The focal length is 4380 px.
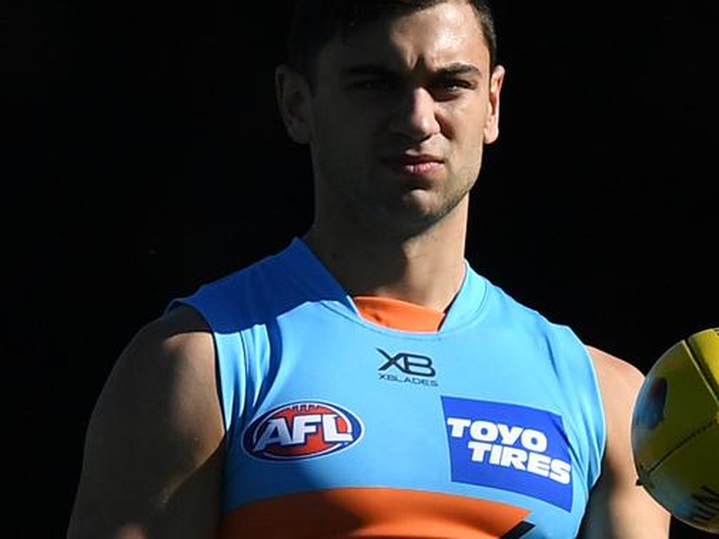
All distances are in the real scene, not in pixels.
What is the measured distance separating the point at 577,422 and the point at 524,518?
0.40 meters

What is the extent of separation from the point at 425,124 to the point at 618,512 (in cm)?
90

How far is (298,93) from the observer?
9141mm

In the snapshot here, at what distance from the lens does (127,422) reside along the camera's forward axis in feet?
27.1

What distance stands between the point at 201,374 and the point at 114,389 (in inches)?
7.1

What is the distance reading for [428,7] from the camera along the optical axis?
8.85 meters

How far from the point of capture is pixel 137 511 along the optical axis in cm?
822

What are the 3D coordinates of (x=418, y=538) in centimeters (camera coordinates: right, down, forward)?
(11, 51, 831)

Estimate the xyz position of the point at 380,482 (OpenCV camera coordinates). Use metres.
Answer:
(0.04, 0.40, 8.30)

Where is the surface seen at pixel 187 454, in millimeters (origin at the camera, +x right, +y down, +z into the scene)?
(-322, 346, 8223)

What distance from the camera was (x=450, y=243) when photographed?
9085 mm

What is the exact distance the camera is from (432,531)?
8336 mm

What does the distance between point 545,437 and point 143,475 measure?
0.92 meters

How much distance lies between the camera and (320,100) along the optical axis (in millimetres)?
8953

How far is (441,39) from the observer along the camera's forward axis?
28.9 ft

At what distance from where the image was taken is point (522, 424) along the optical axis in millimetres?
8694

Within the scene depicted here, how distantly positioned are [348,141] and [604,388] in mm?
789

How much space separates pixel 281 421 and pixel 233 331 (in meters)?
0.26
